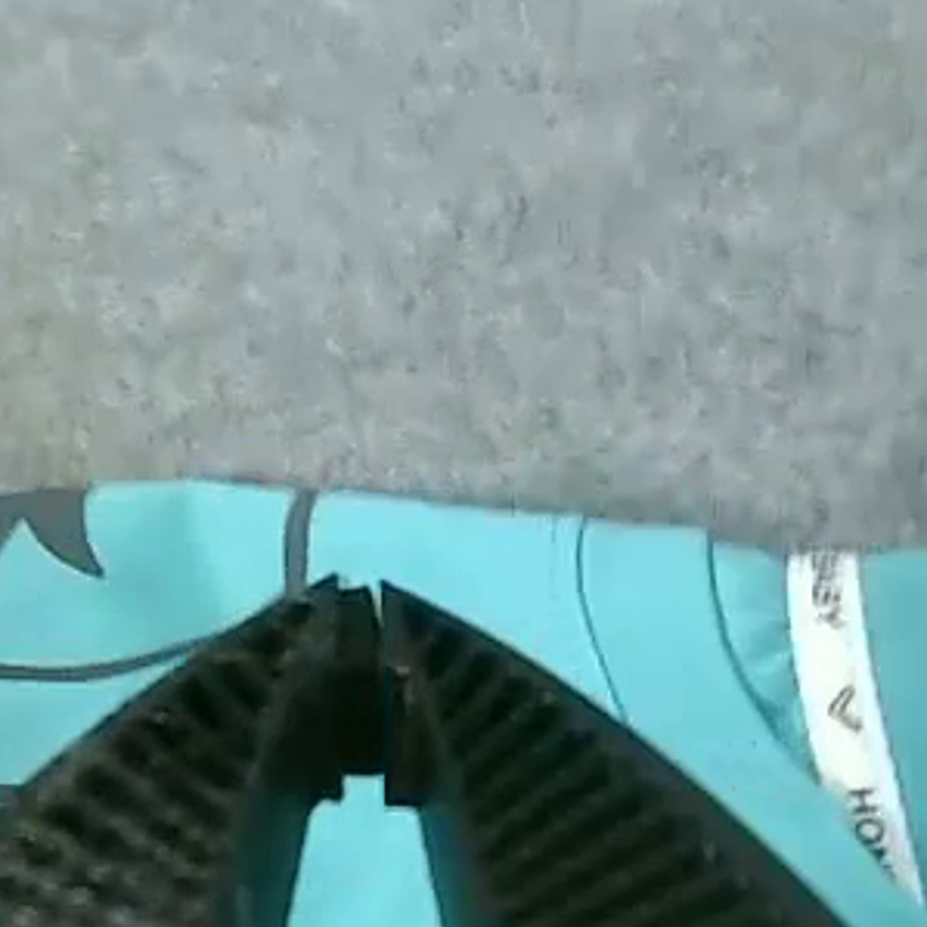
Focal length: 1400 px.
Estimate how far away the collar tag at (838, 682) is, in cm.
20.1
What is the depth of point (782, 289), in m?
0.233
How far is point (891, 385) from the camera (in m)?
0.223
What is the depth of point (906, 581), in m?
0.212
